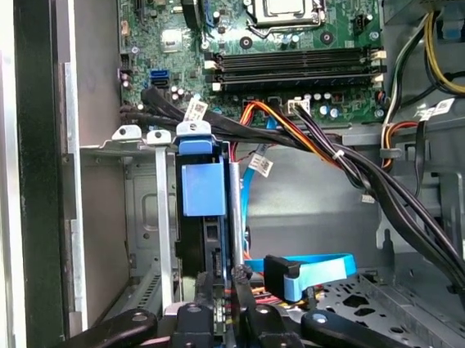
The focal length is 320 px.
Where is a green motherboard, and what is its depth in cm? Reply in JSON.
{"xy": [156, 37], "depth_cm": 30.7}
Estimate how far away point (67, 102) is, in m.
0.16
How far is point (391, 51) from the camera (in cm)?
30.5
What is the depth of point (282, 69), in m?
0.29
